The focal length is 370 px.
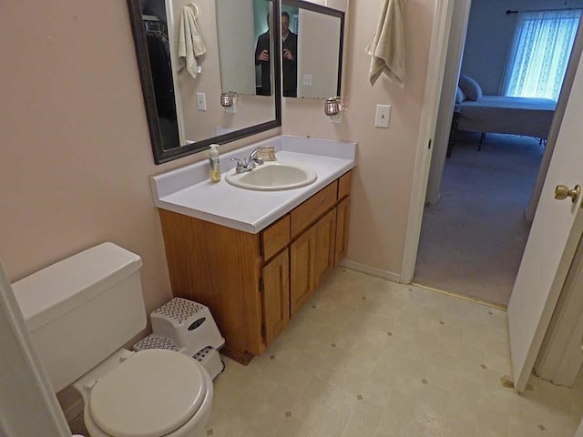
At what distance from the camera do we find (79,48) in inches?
47.9

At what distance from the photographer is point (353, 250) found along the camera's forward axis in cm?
247

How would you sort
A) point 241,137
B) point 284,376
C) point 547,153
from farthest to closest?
point 547,153, point 241,137, point 284,376

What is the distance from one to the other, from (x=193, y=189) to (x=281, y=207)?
0.46 m

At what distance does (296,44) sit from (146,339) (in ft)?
5.80

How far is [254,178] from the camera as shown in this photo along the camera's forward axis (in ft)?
6.44

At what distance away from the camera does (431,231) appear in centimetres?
306

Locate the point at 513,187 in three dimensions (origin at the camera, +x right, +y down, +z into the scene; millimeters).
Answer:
(2496, -354, 4133)

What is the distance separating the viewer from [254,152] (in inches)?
82.0

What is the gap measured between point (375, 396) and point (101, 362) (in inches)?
43.9

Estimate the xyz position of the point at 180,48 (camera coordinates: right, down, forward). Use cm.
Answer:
(-48, -74, 160)

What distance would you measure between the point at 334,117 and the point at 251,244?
1.09m

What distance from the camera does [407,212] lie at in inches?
86.1

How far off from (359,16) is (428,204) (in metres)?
2.15

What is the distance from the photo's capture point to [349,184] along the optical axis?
2254mm

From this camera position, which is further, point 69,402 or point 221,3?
point 221,3

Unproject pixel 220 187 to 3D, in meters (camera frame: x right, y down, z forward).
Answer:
(-0.34, -0.15, 1.76)

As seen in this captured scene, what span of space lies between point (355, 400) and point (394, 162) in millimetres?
1263

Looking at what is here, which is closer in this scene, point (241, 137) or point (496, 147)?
point (241, 137)

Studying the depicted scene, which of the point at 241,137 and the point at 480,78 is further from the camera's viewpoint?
the point at 480,78

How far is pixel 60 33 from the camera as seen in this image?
1.16m

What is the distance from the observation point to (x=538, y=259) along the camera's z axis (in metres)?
1.65

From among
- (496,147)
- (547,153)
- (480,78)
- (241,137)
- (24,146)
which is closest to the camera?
(24,146)
